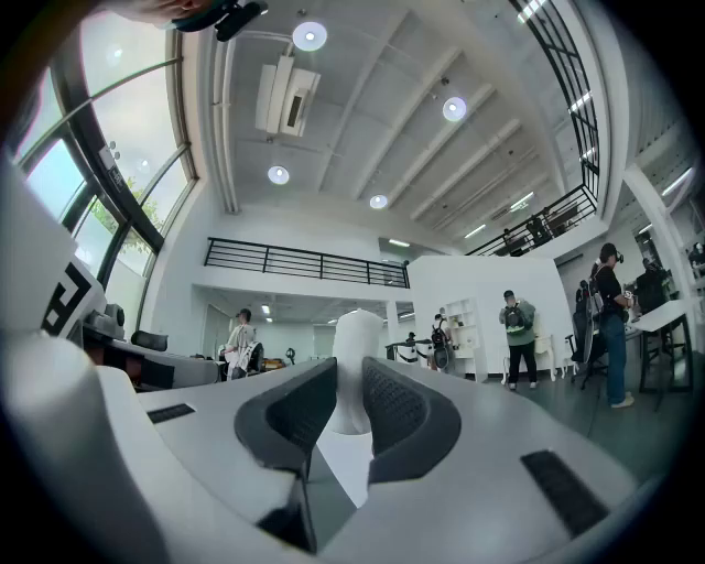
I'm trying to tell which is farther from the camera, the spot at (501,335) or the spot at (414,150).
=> I think the spot at (414,150).
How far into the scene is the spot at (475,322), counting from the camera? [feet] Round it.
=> About 11 feet.
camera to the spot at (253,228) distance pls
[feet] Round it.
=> The camera is 14 feet from the spot at (253,228).
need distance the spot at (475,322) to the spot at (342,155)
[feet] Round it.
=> Just about 19 feet.
